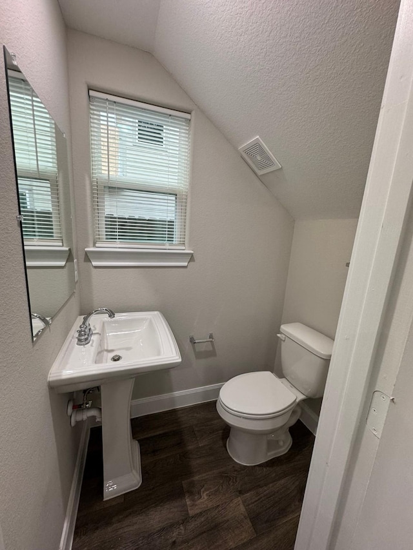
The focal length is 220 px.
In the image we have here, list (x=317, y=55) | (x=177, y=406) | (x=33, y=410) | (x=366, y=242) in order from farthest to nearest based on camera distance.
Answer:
1. (x=177, y=406)
2. (x=317, y=55)
3. (x=33, y=410)
4. (x=366, y=242)

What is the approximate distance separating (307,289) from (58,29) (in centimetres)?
198

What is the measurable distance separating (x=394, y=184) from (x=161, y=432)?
1.84 metres

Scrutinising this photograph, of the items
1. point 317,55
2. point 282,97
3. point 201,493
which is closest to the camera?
point 317,55

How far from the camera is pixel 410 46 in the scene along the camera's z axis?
1.15 feet

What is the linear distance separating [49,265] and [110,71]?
3.75 ft

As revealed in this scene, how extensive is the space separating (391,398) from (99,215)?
4.93 feet

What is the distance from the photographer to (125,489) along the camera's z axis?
1.18 meters

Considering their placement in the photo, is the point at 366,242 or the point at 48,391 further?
the point at 48,391

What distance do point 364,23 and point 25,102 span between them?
3.50ft

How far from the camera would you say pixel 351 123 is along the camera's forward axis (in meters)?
0.90

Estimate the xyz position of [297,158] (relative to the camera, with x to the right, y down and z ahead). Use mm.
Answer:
(499, -639, 1181)

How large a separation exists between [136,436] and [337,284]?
66.8 inches

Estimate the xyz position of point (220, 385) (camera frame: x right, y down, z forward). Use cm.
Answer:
(12, 95, 185)

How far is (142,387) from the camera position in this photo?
1621 millimetres

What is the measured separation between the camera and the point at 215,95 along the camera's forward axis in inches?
47.6

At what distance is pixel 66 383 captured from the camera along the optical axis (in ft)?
2.75

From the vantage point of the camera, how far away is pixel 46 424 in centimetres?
77

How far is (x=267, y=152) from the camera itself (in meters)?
1.28

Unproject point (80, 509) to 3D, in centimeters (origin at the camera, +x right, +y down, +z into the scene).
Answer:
(-63, 119, 109)

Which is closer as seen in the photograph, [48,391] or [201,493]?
[48,391]

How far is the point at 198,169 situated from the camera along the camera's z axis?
1.43 metres
